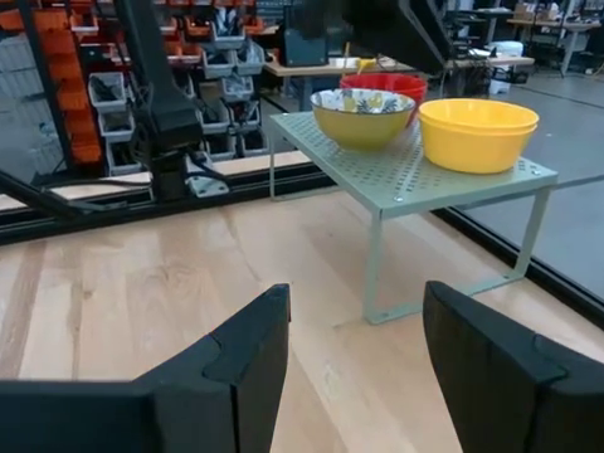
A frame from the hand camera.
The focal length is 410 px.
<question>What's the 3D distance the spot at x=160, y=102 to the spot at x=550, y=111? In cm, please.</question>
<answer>about 484.0 cm</answer>
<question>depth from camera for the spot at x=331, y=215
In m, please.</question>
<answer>about 0.618 m</answer>
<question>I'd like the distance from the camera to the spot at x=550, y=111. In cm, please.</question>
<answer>about 428.9 cm</answer>
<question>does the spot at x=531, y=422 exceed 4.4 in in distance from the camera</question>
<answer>no</answer>
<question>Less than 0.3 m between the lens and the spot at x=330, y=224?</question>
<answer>no</answer>
